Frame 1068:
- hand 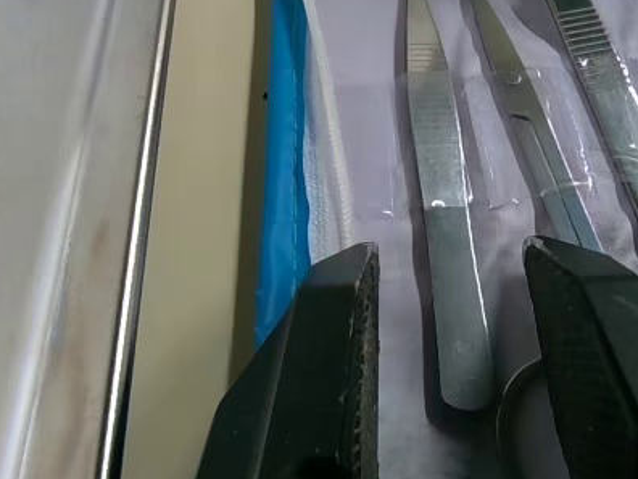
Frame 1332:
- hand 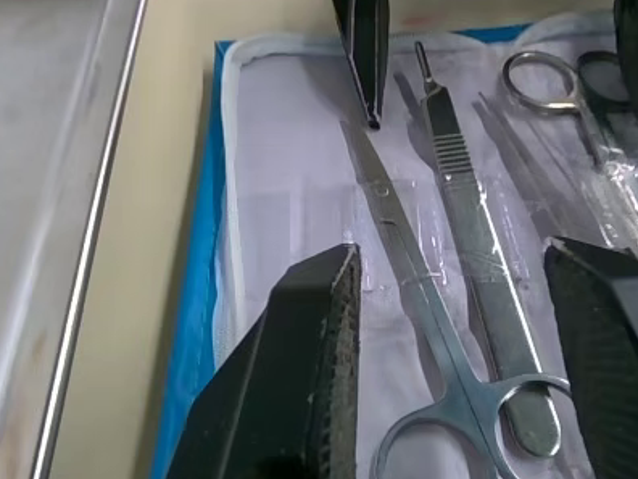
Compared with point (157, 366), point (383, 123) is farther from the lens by three centimetres.
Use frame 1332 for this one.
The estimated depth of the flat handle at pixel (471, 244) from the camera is fifteen centimetres.
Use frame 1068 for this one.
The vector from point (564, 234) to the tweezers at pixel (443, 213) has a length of two centimetres.
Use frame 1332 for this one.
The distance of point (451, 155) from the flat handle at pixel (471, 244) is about three centimetres.
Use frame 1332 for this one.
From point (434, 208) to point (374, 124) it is three centimetres.
